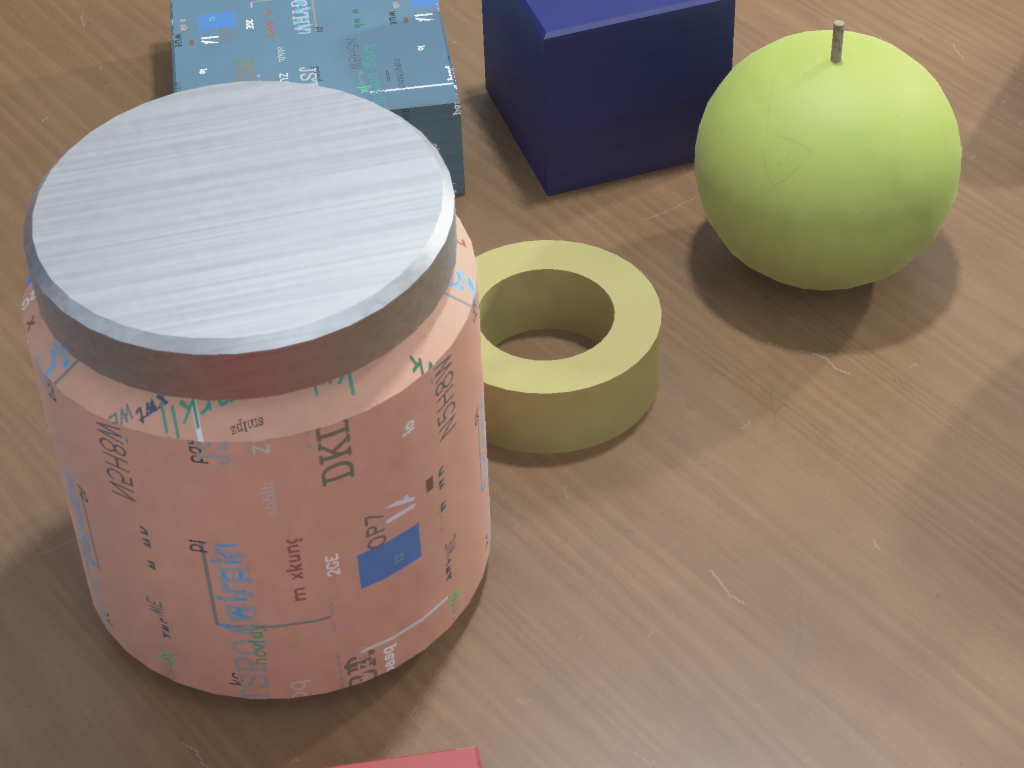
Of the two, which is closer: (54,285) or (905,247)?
(54,285)

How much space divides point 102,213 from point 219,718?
4.27 inches

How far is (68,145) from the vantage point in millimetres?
578

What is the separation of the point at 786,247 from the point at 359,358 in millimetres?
149

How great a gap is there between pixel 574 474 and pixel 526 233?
8.7cm

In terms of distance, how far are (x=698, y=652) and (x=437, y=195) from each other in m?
0.115

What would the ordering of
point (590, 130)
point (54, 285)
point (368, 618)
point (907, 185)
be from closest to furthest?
point (54, 285) < point (368, 618) < point (907, 185) < point (590, 130)

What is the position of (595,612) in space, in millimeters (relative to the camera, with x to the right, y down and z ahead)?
(18, 49, 453)

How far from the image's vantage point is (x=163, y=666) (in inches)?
17.08

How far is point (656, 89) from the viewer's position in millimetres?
543

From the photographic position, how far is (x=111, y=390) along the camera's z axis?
0.386 m

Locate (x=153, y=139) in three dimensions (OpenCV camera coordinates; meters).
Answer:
(-0.069, -0.047, 0.413)

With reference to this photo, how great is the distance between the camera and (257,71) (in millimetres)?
548

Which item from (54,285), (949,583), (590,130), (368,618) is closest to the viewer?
(54,285)

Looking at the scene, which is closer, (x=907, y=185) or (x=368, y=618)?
(x=368, y=618)

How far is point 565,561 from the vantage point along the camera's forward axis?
464mm

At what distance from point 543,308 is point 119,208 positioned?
0.467 ft

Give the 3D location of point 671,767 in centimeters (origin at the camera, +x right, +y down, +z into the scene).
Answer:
(3.2, 7.6, 42.3)

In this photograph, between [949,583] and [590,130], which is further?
[590,130]

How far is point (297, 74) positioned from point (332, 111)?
0.132m

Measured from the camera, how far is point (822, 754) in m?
0.424

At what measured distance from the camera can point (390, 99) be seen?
0.537 meters

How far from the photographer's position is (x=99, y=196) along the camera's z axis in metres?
0.401
